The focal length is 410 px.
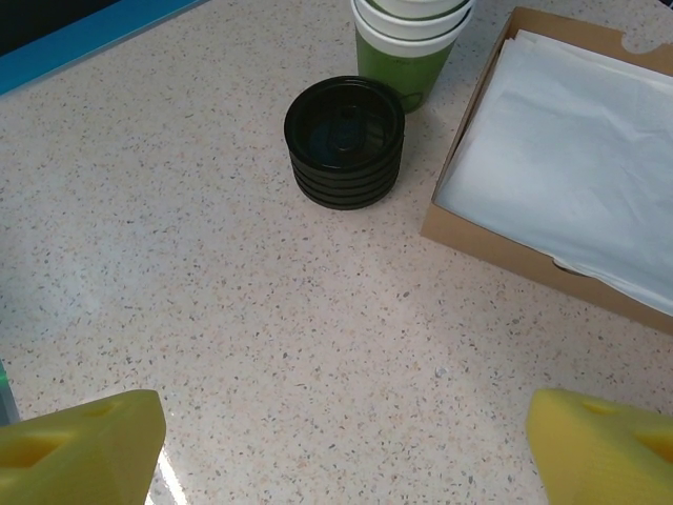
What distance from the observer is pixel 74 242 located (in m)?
0.36

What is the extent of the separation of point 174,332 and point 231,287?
0.06 meters

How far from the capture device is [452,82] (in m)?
0.40

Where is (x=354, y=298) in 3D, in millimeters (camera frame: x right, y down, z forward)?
(13, 33, 328)

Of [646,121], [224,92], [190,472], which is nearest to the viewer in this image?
[190,472]

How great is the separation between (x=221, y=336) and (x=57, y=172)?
0.23 meters

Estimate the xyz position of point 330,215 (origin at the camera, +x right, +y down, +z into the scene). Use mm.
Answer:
(-6, -36, 355)

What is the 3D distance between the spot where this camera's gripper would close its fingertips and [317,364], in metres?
0.22

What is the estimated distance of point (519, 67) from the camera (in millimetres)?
354

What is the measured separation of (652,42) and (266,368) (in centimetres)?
47.9

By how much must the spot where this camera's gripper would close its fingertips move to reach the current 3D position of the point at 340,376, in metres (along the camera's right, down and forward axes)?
(0.000, 0.054, 0.214)

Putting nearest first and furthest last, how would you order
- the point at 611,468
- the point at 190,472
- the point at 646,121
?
the point at 611,468
the point at 190,472
the point at 646,121

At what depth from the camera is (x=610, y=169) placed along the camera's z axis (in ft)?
1.03

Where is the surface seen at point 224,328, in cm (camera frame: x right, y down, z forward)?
(-8.9, 5.7, 32.4)

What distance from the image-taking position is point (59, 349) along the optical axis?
0.32m

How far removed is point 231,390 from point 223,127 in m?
0.24

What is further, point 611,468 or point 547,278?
point 547,278

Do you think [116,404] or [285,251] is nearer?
[116,404]

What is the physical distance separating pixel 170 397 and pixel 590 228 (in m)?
0.33

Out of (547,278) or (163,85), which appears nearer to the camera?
(547,278)

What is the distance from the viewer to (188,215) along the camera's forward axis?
36.1 cm

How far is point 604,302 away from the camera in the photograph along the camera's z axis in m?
0.30

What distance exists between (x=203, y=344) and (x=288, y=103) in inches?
9.36

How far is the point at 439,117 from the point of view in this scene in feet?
1.26

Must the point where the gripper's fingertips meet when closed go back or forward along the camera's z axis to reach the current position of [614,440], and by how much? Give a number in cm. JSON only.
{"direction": "back", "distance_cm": 2.7}

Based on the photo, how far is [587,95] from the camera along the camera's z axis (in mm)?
340

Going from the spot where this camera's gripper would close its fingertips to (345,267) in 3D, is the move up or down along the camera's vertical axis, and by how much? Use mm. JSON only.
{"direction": "up", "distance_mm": 26}
